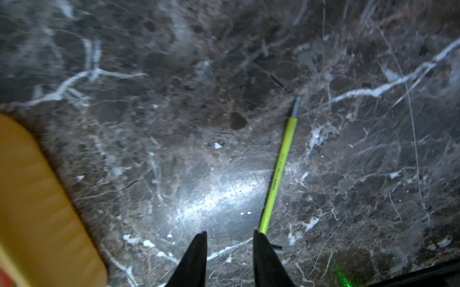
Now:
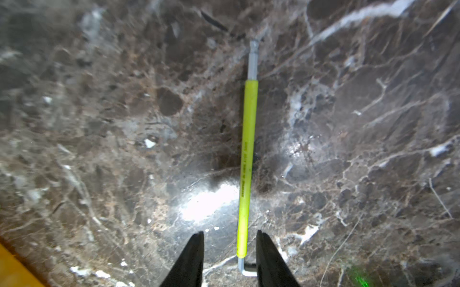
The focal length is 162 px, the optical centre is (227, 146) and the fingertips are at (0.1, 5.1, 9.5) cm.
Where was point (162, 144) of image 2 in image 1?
[225, 147]
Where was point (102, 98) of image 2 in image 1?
[194, 112]
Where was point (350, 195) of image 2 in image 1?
[342, 198]
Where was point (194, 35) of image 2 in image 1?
[263, 85]
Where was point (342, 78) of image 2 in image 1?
[344, 124]
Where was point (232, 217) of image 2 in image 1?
[262, 205]
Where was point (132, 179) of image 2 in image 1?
[197, 169]
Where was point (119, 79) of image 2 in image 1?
[209, 102]
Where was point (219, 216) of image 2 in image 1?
[253, 203]
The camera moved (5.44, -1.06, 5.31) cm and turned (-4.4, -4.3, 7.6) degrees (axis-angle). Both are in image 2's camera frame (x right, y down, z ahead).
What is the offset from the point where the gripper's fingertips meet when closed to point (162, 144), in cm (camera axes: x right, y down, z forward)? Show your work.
Same point in image 1: (225, 147)
Lens distortion: small
Without the rotation = (225, 147) rotated by (4.4, 4.3, -7.6) degrees = (236, 134)
Disparity in x = 236 - 162 = 74 px
Pixels from centre = 236 - 227 = 9 px
Depth = (focal length * move right - pixels from centre * move ahead) / disparity = (162 * 5.44 - 9 * 5.31) / 74 = (881.28 - 47.79) / 74 = 833.49 / 74 = 11.3 cm
Right of the camera = (x - centre x) * depth / focal length = (162 - 227) * 11.3 / 162 = -4.5 cm
Down from the camera = (y - centre y) * depth / focal length = (144 - 146) * 11.3 / 162 = -0.1 cm
Offset = (right, down, depth) - fingertips = (-4.5, -0.1, 11.3) - (0.1, 5.1, 9.5) = (-4.6, -5.2, 1.8) cm
Between the fingers? no
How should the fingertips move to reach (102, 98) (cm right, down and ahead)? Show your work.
Same point in image 1: (194, 112)
Lens distortion: small
Without the rotation = (194, 112) rotated by (4.4, 4.3, -7.6) degrees = (201, 103)
Disparity in x = 201 - 102 = 99 px
Pixels from centre = 201 - 227 = -26 px
Depth = (focal length * move right - pixels from centre * move ahead) / disparity = (162 * 5.44 - (-26) * 5.31) / 99 = (881.28 - (-138.06)) / 99 = 1019.34 / 99 = 10.3 cm
Right of the camera: about -8.0 cm
Down from the camera: about -2.8 cm
Offset = (right, down, depth) - fingertips = (-8.0, -2.8, 10.3) - (0.1, 5.1, 9.5) = (-8.1, -7.9, 0.8) cm
Between the fingers? no
